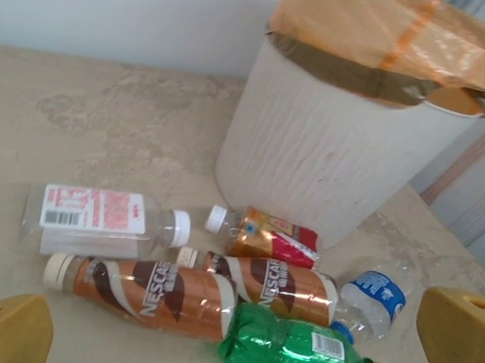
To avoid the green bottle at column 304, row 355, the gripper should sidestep left.
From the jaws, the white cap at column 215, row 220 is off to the left as seen in the photo.
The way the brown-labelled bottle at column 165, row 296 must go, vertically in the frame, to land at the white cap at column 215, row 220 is up.
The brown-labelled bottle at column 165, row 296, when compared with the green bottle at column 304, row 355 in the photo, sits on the left.
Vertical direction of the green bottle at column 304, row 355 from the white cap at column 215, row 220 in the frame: down
